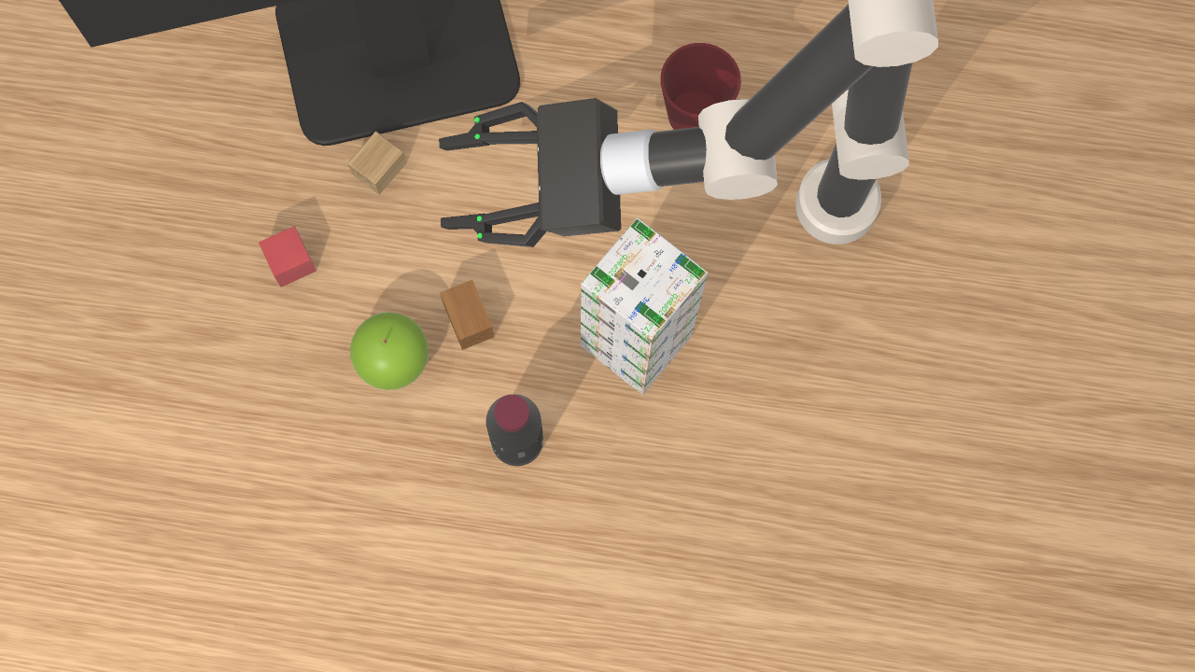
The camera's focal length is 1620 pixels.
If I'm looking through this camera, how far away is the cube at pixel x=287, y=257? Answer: 151 centimetres
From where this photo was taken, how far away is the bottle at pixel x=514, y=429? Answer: 138 centimetres
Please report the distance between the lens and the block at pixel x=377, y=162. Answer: 154 centimetres
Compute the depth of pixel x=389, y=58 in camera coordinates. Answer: 155 centimetres
